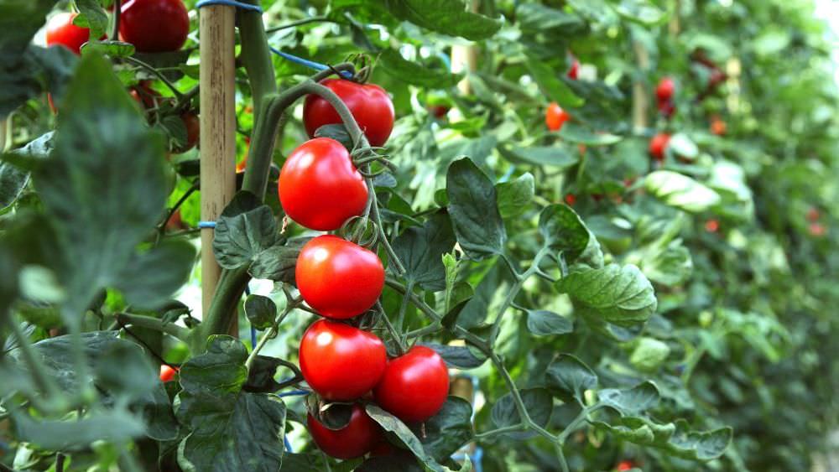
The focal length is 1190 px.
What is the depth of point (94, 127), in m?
0.599
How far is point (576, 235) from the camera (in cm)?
102.2
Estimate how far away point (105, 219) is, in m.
0.599
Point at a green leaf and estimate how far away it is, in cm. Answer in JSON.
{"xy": [101, 181], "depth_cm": 59.9}
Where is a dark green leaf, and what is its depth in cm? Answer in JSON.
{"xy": [474, 210], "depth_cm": 95.7}
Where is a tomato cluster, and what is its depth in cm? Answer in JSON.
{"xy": [349, 283], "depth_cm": 81.5}
